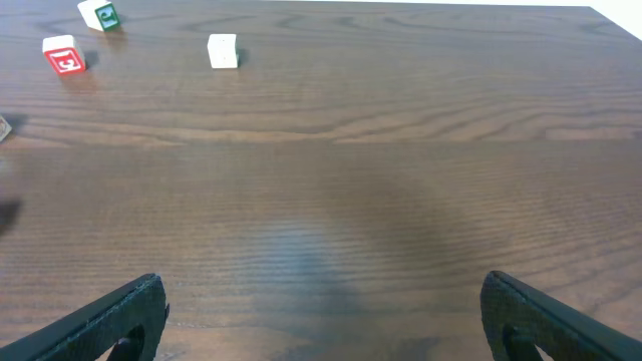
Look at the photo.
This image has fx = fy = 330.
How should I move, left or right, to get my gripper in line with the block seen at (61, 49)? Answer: Left, as far as I can tell.
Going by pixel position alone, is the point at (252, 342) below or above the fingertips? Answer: In the camera image, the point at (252, 342) is below the fingertips.
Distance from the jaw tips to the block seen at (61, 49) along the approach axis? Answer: Approximately 0.309 m.
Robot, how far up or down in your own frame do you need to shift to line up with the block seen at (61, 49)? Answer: The block seen at (61, 49) is 0.054 m up.
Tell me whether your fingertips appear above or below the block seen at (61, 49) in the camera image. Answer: The fingertips appear below the block seen at (61, 49) in the camera image.
